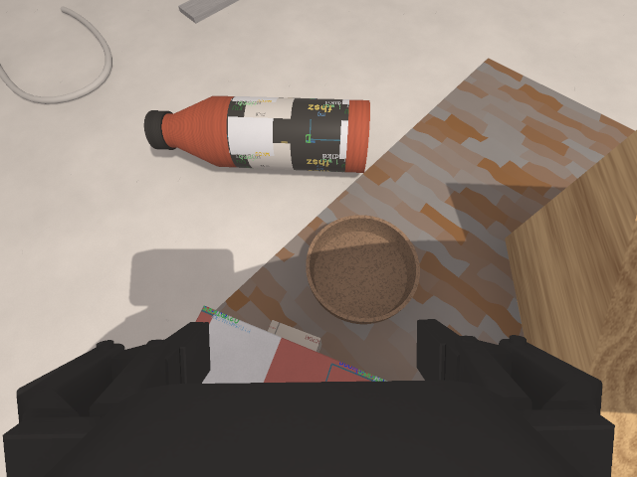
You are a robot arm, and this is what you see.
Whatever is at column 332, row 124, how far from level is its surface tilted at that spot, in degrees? 26
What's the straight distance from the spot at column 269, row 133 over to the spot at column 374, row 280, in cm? 12.9
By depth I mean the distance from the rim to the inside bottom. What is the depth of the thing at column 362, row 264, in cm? 1.7
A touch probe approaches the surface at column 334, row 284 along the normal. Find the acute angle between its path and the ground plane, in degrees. 90
